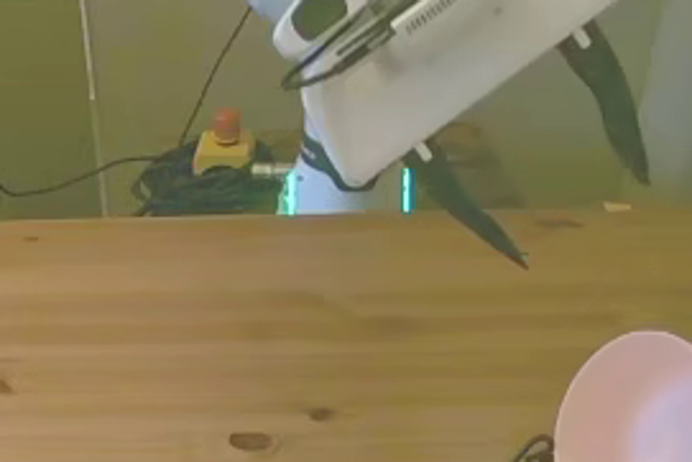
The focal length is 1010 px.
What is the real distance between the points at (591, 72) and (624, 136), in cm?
4.2
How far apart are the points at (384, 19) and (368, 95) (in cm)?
4.3
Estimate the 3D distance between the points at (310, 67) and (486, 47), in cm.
9.9
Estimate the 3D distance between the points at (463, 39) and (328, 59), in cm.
7.7
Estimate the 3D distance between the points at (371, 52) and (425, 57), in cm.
3.0
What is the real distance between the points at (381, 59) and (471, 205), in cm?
10.0
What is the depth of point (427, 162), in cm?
59.2
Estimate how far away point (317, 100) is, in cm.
57.8
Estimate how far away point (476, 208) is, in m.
0.59
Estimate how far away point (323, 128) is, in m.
0.58
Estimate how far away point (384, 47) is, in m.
0.58
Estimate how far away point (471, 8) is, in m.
0.57
